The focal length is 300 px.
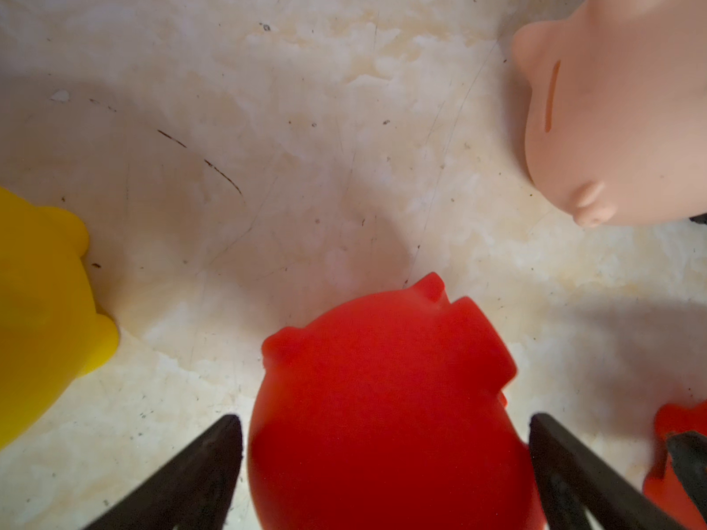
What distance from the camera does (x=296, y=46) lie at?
0.537ft

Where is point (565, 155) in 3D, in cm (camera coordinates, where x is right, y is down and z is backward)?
(10.0, -4.9, -13.1)

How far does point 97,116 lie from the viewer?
15.4cm

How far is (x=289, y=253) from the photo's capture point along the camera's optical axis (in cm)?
16.7

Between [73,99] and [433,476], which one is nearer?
[433,476]

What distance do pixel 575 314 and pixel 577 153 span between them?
0.383 ft

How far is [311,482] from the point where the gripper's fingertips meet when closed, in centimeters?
2.7

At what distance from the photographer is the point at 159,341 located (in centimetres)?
16.0

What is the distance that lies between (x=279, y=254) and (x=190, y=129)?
0.239ft

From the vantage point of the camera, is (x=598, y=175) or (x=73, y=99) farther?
(x=73, y=99)

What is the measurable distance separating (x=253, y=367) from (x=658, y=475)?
30.3 cm

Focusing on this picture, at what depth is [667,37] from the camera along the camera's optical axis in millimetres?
98

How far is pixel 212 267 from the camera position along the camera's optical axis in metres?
0.162

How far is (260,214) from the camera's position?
6.46 inches

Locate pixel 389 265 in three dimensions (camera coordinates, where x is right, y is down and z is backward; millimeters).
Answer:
(22, 0, -174)

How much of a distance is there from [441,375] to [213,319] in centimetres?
12.5

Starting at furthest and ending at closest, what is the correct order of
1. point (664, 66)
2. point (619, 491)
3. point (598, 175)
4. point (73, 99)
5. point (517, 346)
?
point (517, 346), point (73, 99), point (598, 175), point (664, 66), point (619, 491)

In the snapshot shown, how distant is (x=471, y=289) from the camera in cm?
18.1

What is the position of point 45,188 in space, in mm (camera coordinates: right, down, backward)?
(-142, -33, -152)

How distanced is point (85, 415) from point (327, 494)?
5.78 inches

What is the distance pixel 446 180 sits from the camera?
17.7 centimetres

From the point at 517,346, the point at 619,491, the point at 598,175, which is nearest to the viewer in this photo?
the point at 619,491

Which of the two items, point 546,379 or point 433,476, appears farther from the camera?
point 546,379

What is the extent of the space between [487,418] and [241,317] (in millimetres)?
128

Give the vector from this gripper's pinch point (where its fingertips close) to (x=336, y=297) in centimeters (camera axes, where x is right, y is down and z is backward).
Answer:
(-1.8, -3.3, -7.5)

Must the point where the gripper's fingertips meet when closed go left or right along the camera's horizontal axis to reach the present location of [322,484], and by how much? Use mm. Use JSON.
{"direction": "left", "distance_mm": 17}

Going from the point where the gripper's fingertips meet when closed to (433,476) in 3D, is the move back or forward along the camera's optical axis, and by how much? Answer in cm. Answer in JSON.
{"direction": "back", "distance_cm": 2.0}
